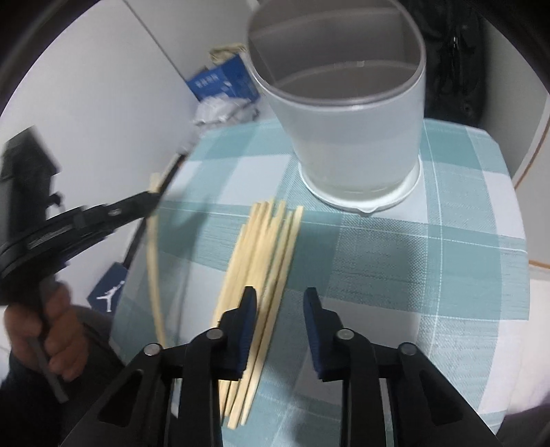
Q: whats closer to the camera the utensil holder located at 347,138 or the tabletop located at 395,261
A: the utensil holder
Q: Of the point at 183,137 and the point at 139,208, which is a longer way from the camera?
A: the point at 183,137
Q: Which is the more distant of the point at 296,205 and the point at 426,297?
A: the point at 296,205
